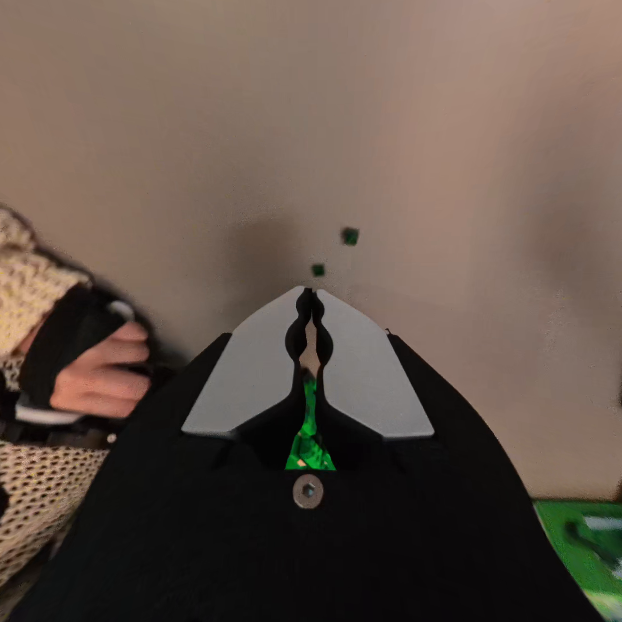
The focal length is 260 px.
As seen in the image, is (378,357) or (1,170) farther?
(1,170)

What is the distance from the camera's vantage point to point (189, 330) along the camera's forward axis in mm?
249

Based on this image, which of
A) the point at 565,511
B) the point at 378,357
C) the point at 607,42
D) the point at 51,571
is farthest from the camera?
the point at 565,511

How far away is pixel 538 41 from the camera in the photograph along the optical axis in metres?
0.110

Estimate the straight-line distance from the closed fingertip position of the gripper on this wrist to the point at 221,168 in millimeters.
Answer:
97

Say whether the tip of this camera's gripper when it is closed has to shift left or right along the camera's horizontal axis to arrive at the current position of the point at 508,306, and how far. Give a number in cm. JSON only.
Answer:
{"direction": "right", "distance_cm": 13.7}

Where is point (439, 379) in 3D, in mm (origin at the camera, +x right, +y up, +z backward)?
(38, -21, -78)

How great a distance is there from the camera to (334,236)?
0.174 metres

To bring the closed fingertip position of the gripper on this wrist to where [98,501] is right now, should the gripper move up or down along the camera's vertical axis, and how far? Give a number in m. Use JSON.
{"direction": "down", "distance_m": 0.047}

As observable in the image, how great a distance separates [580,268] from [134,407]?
13.16 inches

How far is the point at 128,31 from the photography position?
5.09 inches

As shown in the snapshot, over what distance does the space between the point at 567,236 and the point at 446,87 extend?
108 mm

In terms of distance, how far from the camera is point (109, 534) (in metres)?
0.046

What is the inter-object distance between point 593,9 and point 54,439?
1.196 ft

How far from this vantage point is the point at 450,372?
8.87 inches

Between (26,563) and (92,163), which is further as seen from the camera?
(26,563)

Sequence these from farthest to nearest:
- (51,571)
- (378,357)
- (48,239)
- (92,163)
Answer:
(48,239), (92,163), (378,357), (51,571)

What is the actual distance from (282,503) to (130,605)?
24 millimetres

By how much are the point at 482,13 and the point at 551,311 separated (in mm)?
170

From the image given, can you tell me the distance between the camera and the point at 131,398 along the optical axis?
0.212 meters

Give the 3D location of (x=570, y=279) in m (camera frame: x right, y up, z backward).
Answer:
(0.164, 0.020, -0.164)

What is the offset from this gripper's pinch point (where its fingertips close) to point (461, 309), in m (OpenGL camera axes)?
(0.109, -0.009, -0.046)

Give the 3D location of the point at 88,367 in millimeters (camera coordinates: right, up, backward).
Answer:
(-164, -42, -192)

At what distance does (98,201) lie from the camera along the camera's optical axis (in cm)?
18.6

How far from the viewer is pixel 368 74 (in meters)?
0.125

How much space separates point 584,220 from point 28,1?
1.014 ft

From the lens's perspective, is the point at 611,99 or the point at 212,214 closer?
the point at 611,99
